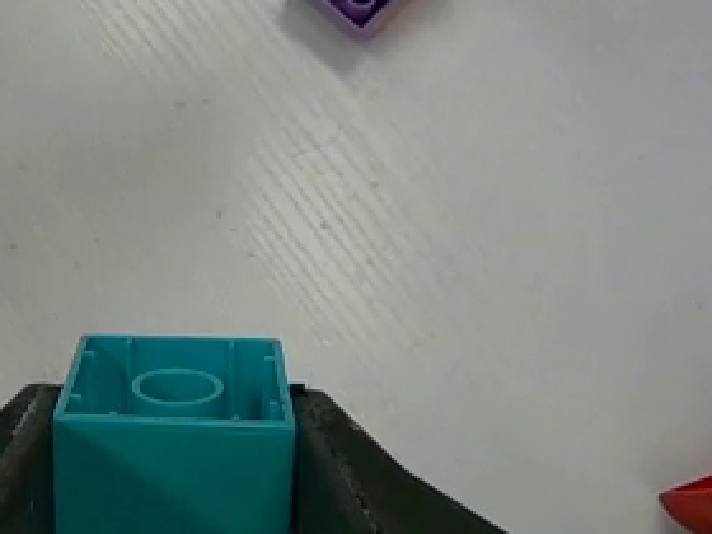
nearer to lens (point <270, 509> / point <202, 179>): point <270, 509>
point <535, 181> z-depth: 12.6 in
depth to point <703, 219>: 12.9 in
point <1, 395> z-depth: 10.9 in
